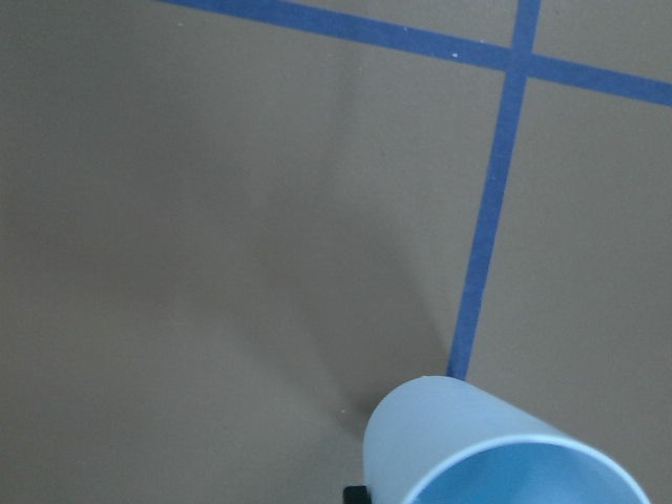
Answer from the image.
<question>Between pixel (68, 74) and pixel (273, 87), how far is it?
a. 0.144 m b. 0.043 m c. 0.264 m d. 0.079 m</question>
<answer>d</answer>
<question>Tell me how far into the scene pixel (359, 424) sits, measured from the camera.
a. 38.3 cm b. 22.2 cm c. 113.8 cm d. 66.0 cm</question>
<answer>b</answer>
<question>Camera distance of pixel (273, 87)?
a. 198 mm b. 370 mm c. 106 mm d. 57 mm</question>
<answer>a</answer>
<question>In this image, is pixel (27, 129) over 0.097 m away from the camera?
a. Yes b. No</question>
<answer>a</answer>
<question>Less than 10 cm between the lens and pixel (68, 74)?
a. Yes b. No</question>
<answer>b</answer>
